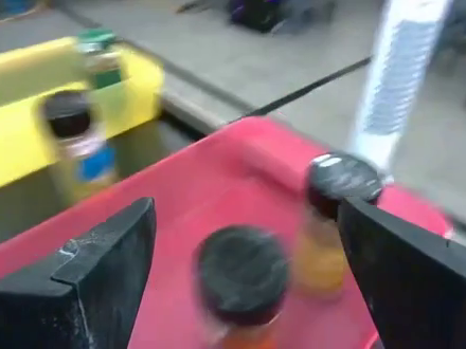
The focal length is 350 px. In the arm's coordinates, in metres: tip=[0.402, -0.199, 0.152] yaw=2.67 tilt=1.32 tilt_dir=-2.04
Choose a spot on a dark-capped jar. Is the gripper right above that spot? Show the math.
Dark-capped jar: pixel (240, 279)
Spot straight below the gripper: (248, 313)
Gap right in the image ≈ -0.004 m
Gap up in the image ≈ 0.016 m
Image right, in the arm's axes = (cos(yaw), sin(yaw)) = (cos(2.67), sin(2.67)) = (-0.891, 0.454)
Image up, in the arm's axes = (-sin(yaw), cos(yaw)) = (-0.454, -0.891)
Move = gap right * image right + gap up * image up = -0.004 * (-0.891, 0.454) + 0.016 * (-0.454, -0.891) = (-0.004, -0.016) m
Target = tip + move = (0.402, -0.199) + (-0.004, -0.016) = (0.398, -0.215) m
Distance to move = sqrt((-0.004)^2 + (-0.016)^2) = 0.016 m
Lined up (within 0.02 m)? 0.016 < 0.02, so yes
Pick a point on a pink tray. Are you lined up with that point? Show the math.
Pink tray: pixel (202, 197)
Spot straight below the gripper: (248, 313)
Gap right in the image ≈ -0.032 m
Gap up in the image ≈ 0.161 m
Image right, in the arm's axes = (cos(yaw), sin(yaw)) = (cos(2.67), sin(2.67)) = (-0.891, 0.454)
Image up, in the arm's axes = (-sin(yaw), cos(yaw)) = (-0.454, -0.891)
Move = gap right * image right + gap up * image up = -0.032 * (-0.891, 0.454) + 0.161 * (-0.454, -0.891) = (-0.045, -0.158) m
Target = tip + move = (0.402, -0.199) + (-0.045, -0.158) = (0.357, -0.357) m
Distance to move = sqrt((-0.045)^2 + (-0.158)^2) = 0.164 m
Lined up (within 0.02 m)? 0.164 >= 0.02, so no
